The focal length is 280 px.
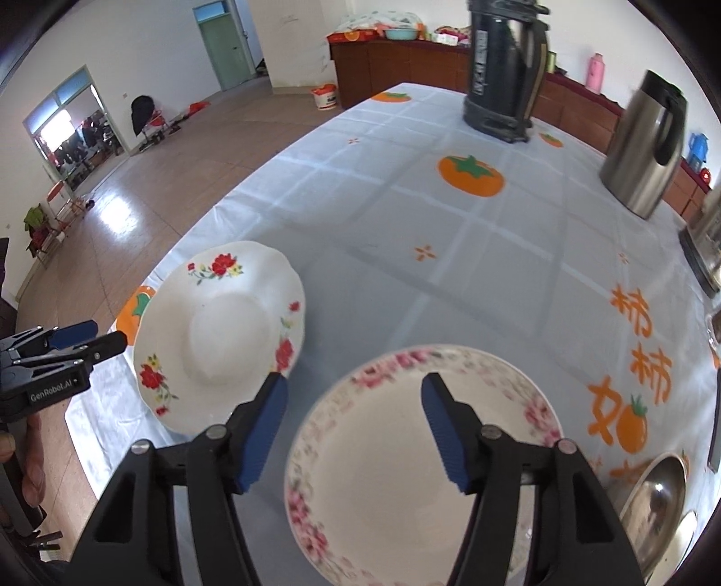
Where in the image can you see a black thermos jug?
(504, 67)

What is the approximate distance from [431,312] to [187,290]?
0.760 feet

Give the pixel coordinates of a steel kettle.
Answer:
(649, 149)

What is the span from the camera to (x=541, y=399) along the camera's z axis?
0.449 ft

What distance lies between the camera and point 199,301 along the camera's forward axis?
24.5cm

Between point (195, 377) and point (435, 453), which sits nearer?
point (435, 453)

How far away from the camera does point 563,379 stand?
0.17 meters

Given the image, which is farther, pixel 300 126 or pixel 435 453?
pixel 300 126

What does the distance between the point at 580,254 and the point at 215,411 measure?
0.39 m

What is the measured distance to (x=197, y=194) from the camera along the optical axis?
1.87m

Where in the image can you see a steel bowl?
(659,505)

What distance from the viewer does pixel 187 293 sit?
242 mm

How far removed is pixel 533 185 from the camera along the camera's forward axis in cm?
28.4

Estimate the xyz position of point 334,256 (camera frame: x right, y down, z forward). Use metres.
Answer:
(-0.017, -0.049, 0.257)

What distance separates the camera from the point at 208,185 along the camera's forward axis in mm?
1911

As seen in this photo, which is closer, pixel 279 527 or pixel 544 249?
pixel 279 527

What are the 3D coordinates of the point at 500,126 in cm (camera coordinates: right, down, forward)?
(24.2, -29.6, 33.0)

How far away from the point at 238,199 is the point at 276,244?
0.12m

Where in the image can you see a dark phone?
(715,446)

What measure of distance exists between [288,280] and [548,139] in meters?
0.54

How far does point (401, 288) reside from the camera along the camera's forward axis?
0.23 m
